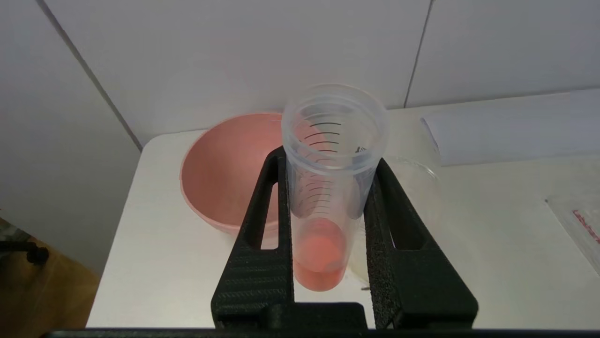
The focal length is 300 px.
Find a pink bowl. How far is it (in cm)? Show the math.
Location: (226, 156)
Edges: (200, 216), (251, 113)
Apparent size = sqrt((251 - 200)^2 + (216 - 113)^2) = 115 px
Physical size: about 13.0 cm
Depth = focal length * physical size / apparent size = 300 * 13.0 / 115 = 33.9 cm
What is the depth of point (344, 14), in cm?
33.7
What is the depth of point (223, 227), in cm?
26.1
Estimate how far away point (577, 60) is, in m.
0.410
